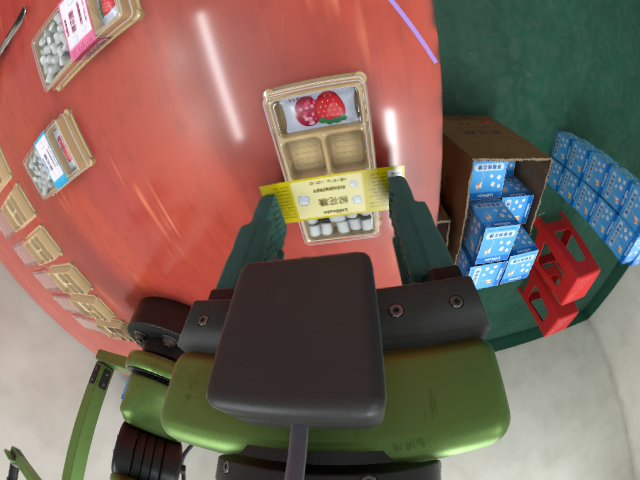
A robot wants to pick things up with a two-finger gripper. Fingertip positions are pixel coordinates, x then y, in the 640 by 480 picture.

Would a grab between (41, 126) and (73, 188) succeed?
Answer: Yes

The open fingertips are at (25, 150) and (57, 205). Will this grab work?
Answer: No

